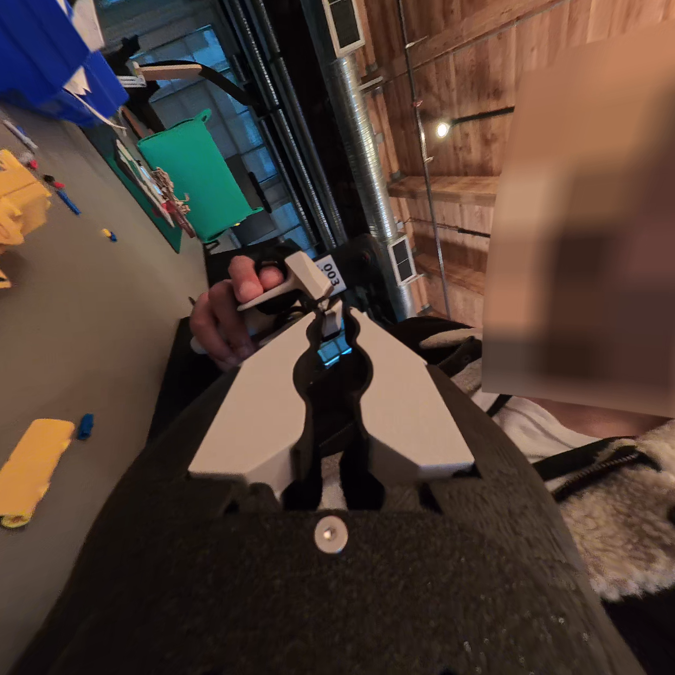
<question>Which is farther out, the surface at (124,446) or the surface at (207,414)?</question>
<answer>The surface at (124,446).</answer>
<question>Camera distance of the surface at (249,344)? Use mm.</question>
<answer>240 millimeters.</answer>
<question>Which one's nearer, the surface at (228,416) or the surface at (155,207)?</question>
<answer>The surface at (228,416).</answer>
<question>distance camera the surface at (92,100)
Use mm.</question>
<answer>412 millimeters.</answer>
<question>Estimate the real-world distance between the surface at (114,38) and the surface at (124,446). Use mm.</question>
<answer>7525 millimeters.</answer>
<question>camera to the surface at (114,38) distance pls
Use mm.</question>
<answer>4626 millimeters.</answer>
